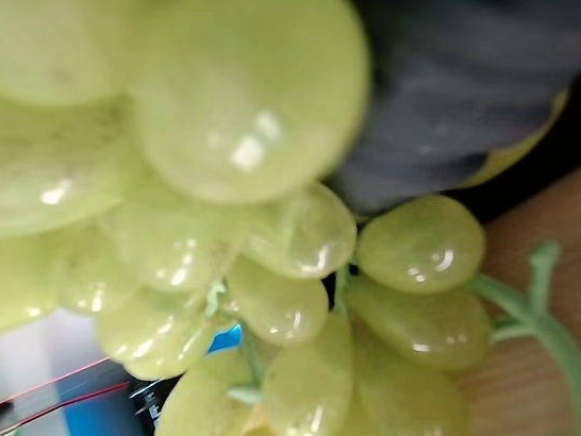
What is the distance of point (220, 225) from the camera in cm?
6.7

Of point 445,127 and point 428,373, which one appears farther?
point 428,373

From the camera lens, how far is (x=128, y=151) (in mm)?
58

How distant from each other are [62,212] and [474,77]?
71mm

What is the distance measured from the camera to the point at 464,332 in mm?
81

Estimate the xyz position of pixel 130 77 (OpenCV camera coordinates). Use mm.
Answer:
(-25, -21, 52)

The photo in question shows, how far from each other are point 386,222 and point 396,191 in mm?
12

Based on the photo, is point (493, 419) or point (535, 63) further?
point (493, 419)

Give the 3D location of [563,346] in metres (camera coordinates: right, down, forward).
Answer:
(0.061, 0.029, 0.074)

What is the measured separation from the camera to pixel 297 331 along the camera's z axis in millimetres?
81

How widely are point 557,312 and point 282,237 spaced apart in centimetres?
6.6

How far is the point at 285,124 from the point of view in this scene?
0.177 ft

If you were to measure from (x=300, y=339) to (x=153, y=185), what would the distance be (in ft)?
0.17

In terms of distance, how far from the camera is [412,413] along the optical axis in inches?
3.10

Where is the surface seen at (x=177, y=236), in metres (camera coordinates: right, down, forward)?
(-0.022, 0.004, 0.065)

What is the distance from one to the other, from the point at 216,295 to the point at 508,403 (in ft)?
0.26

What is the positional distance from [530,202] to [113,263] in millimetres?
107

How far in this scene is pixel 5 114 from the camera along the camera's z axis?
5.4cm

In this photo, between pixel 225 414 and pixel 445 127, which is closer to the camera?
pixel 445 127

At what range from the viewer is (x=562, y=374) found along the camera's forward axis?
0.239 ft

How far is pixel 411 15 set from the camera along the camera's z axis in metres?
0.05
